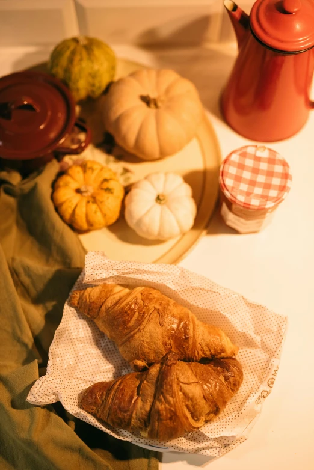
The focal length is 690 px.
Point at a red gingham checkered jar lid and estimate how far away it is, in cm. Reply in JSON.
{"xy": [255, 177], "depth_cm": 71.9}
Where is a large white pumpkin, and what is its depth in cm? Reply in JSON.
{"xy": [153, 113], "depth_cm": 76.5}
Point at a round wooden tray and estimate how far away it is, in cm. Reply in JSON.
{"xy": [135, 169], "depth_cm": 80.4}
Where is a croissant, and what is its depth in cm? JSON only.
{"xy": [150, 324], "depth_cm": 66.3}
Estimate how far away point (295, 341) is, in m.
0.727
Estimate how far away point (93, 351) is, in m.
0.701
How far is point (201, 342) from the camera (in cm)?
67.1
